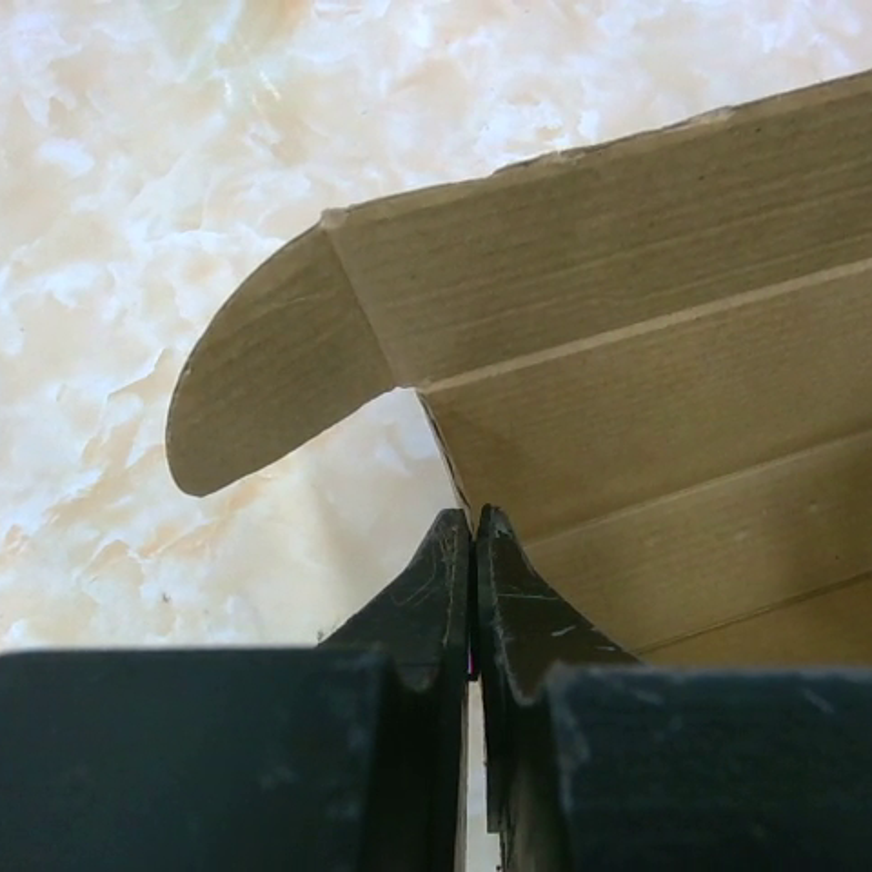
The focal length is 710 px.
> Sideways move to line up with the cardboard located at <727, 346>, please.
right 2.1 inches
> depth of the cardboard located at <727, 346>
6.0 inches
